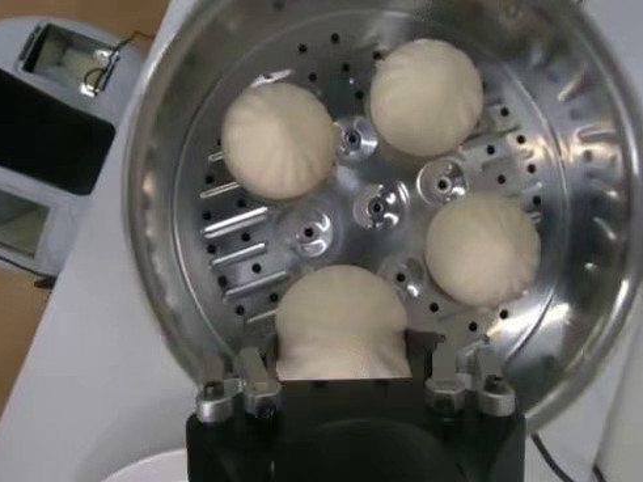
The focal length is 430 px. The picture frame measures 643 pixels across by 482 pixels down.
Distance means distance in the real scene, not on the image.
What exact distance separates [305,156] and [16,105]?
31.13 inches

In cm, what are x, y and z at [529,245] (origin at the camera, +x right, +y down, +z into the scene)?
(13.0, 0.3, 26.4)

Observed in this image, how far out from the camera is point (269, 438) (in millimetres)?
134

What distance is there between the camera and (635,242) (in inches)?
9.34

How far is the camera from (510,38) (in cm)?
27.5

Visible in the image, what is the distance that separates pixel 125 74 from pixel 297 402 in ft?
3.53

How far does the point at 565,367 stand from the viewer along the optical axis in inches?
9.45

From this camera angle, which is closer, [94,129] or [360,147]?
[360,147]

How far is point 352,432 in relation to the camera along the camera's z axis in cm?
13.2

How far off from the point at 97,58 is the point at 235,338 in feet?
3.36

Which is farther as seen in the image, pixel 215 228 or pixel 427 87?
pixel 215 228

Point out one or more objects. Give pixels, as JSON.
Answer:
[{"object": "baozi", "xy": [341, 324]}]

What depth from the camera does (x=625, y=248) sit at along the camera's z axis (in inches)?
9.50

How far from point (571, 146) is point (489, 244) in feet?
0.29

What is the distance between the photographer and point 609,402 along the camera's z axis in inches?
17.59

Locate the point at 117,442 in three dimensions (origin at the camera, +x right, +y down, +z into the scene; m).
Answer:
(-0.203, 0.200, 0.428)

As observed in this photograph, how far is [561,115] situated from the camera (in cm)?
27.7

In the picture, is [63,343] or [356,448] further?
[63,343]
